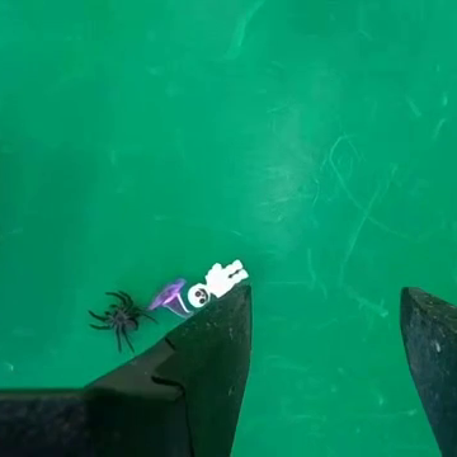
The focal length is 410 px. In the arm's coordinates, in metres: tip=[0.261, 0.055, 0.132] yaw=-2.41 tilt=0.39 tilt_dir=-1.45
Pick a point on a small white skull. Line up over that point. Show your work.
Small white skull: at (213, 278)
Spot straight below the gripper: (254, 258)
Error right in the picture ≈ -0.024 m
Error up in the picture ≈ -0.011 m
Picture right, in the arm's axes = (cos(yaw), sin(yaw)) = (cos(-2.41), sin(-2.41)) = (-0.744, -0.668)
Picture up, in the arm's axes = (-sin(yaw), cos(yaw)) = (0.668, -0.744)
Move = error right * picture right + error up * picture up = -0.024 * (-0.744, -0.668) + (-0.011) * (0.668, -0.744) = (0.011, 0.024) m
Target = tip + move = (0.261, 0.055) + (0.011, 0.024) = (0.272, 0.079) m
Distance to move = sqrt(0.011^2 + 0.024^2) = 0.026 m
Lined up before the move (within 0.02 m)? 0.026 >= 0.02, so no
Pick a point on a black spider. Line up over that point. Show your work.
Black spider: at (118, 312)
Spot straight below the gripper: (254, 258)
Error right in the picture ≈ -0.076 m
Error up in the picture ≈ -0.028 m
Picture right, in the arm's axes = (cos(yaw), sin(yaw)) = (cos(-2.41), sin(-2.41)) = (-0.744, -0.668)
Picture up, in the arm's axes = (-sin(yaw), cos(yaw)) = (0.668, -0.744)
Move = error right * picture right + error up * picture up = -0.076 * (-0.744, -0.668) + (-0.028) * (0.668, -0.744) = (0.038, 0.072) m
Target = tip + move = (0.261, 0.055) + (0.038, 0.072) = (0.299, 0.127) m
Distance to move = sqrt(0.038^2 + 0.072^2) = 0.081 m
Lined up before the move (within 0.02 m)? 0.081 >= 0.02, so no
